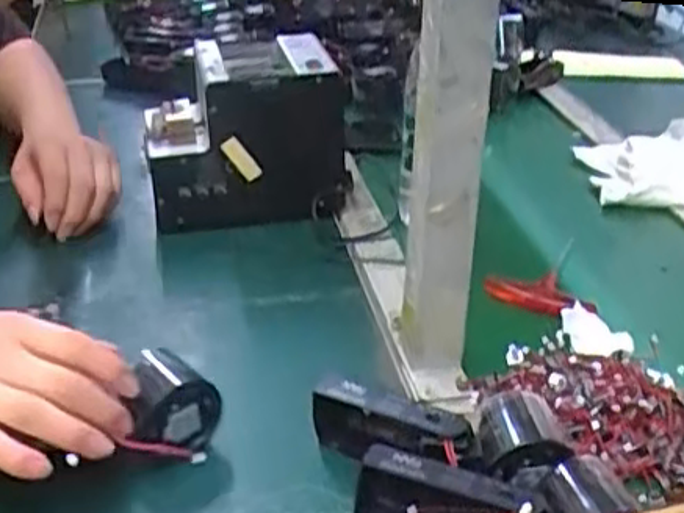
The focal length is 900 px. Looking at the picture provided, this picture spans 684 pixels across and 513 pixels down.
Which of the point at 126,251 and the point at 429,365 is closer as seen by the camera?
the point at 429,365

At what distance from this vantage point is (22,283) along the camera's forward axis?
2.719 ft

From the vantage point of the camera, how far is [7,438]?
19.56 inches

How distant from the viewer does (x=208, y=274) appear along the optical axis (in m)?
0.729

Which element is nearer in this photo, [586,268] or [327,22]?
[586,268]

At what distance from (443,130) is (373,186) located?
0.339 meters

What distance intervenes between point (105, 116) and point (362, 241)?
36.1 centimetres

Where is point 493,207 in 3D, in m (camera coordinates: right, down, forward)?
(0.121, -0.039, 0.710)

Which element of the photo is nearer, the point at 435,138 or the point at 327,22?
the point at 435,138

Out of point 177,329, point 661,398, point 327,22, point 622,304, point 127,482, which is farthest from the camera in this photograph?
point 327,22

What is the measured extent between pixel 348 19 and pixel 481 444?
0.785 m

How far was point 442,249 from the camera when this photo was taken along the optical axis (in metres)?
0.589

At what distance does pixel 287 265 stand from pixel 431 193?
20.5cm

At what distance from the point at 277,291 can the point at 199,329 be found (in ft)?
0.227

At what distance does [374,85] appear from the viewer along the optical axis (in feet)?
3.396

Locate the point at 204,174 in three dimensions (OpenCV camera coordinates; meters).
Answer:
(-0.124, -0.074, 0.816)

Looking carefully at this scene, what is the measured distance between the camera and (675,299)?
2.500 feet

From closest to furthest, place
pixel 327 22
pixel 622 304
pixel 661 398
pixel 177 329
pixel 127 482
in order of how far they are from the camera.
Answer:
pixel 127 482 → pixel 661 398 → pixel 177 329 → pixel 622 304 → pixel 327 22

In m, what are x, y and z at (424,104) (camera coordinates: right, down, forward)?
(0.051, -0.093, 0.545)

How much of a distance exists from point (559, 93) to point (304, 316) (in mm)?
623

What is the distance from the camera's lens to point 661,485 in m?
0.554

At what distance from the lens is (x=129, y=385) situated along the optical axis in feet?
1.765

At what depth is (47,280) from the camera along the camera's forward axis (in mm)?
815
